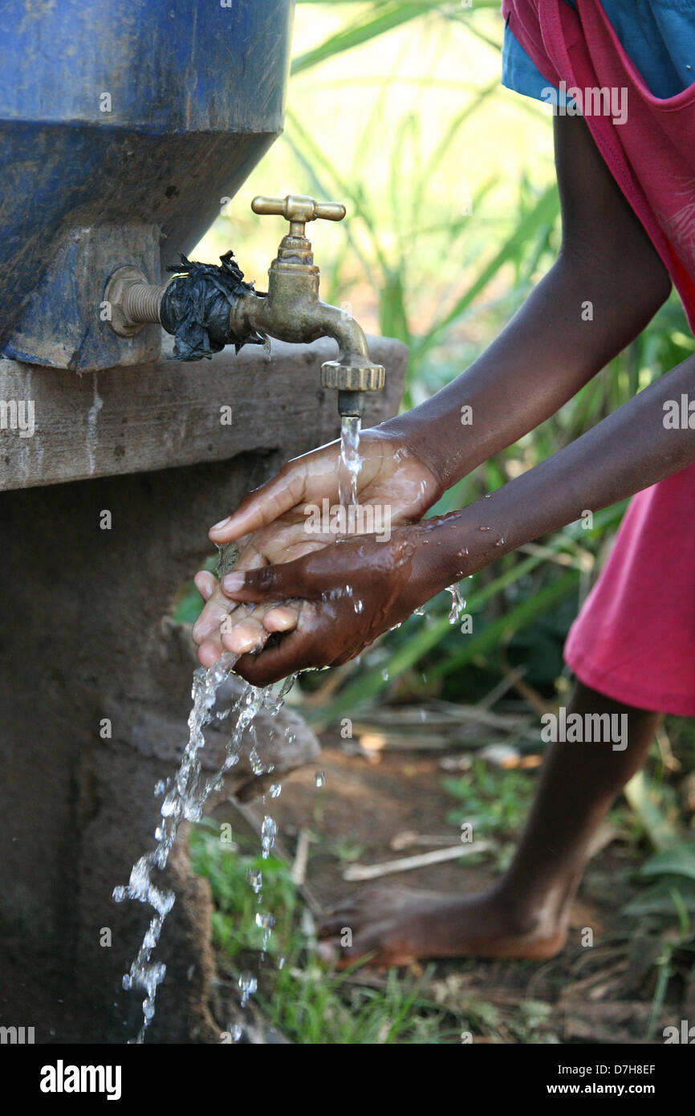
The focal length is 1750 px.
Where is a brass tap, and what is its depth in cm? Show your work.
Pixel: (271, 308)
Edges: (117, 270), (360, 328)
Apparent size = √((360 - 117)² + (328 - 270)²) = 250 px
Actual size ≈ 14.0 cm
Depth = focal length · actual size / apparent size = 1750 · 14.0 / 250 = 98.0 cm
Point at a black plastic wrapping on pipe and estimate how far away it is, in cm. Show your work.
Pixel: (205, 308)
Edges: (197, 360), (210, 263)
Apparent size = √((210 - 197)² + (360 - 263)²) = 98 px
Actual size ≈ 5.5 cm
Depth = focal length · actual size / apparent size = 1750 · 5.5 / 98 = 98.2 cm
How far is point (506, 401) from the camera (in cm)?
112.8
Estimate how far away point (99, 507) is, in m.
1.225
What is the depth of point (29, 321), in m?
0.995
